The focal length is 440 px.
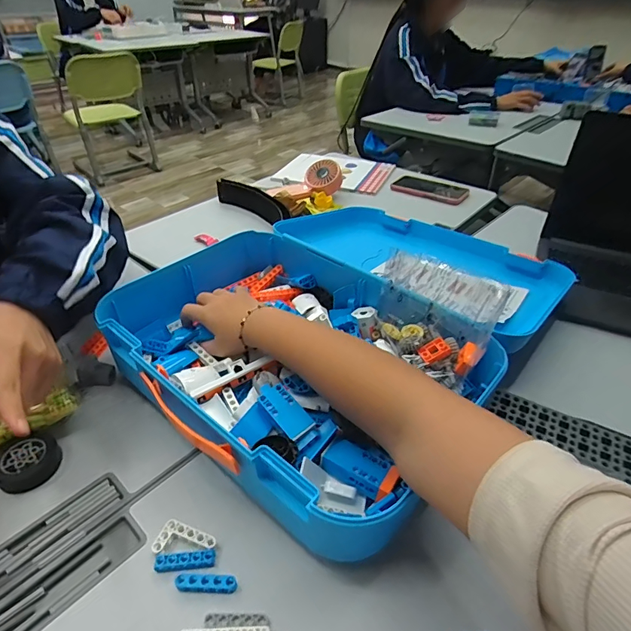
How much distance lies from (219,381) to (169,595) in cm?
20.8

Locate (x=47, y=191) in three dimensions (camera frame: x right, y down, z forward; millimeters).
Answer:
(-355, -164, 575)

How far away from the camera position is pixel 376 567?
1.227 ft

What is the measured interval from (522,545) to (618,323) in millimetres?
510

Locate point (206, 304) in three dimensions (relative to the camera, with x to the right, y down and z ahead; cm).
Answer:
(-13.5, -1.4, 54.1)

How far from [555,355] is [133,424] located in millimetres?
599

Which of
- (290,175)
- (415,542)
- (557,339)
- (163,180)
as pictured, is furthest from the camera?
(163,180)

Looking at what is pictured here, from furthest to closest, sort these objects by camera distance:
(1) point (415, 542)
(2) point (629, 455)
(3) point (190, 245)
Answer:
(3) point (190, 245), (2) point (629, 455), (1) point (415, 542)

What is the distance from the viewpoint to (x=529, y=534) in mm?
237

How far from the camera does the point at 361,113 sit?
70.27 inches

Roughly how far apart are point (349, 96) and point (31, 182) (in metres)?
1.438

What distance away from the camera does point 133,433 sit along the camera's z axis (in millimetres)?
477

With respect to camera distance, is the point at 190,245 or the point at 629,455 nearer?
the point at 629,455

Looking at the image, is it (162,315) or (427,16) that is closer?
(162,315)

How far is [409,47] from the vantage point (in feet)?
4.694

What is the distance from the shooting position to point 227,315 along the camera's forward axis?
0.518 metres

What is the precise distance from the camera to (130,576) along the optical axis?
1.197ft

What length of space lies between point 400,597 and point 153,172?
2580mm

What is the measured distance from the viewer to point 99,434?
1.554 feet

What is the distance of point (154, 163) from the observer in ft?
8.158

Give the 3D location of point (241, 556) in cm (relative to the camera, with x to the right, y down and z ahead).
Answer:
(-6.4, 20.8, 37.7)

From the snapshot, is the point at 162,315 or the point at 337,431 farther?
the point at 162,315

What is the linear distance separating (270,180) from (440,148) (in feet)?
1.997
